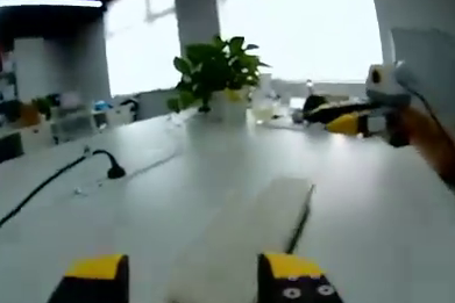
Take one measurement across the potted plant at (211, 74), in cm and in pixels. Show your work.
True span ≈ 37.9 cm
Endpoints: (175, 68), (257, 83)
Span in the image = √((257 − 175)² + (83 − 68)²) = 83 px
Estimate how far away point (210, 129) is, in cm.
89.3
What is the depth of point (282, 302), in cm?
7.4
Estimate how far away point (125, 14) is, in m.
3.586
